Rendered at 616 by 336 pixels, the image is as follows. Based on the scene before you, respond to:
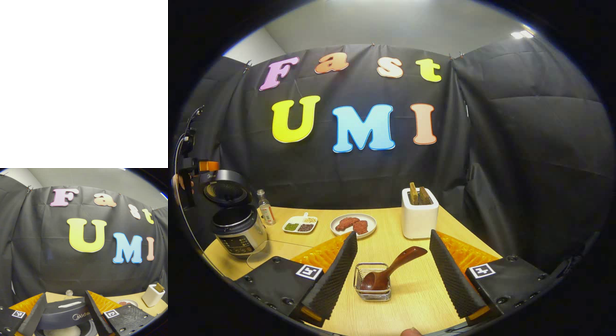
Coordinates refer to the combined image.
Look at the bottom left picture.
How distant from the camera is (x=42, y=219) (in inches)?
26.42

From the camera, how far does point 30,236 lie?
63.5cm

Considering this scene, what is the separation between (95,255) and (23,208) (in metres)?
0.96

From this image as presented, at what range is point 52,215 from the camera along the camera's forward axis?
2.252ft

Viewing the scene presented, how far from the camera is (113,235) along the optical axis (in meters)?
0.74

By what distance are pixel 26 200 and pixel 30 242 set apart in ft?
2.14

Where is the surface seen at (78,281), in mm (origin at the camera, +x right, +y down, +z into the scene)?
(-37, 294, 691)

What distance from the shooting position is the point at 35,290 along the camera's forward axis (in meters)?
0.65

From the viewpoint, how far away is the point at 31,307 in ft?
0.24

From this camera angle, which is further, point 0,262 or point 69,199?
point 69,199

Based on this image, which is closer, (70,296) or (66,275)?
(70,296)

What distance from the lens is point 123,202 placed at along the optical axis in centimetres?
79.5

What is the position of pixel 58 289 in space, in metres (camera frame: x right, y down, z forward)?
(-0.217, 0.399, 0.669)

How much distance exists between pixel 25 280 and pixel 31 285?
0.09 m

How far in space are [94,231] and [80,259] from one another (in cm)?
30.6

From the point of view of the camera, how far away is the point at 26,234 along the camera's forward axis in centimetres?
62.8

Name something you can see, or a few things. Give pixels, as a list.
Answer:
- dark lid [65,315]

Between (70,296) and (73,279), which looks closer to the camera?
(70,296)
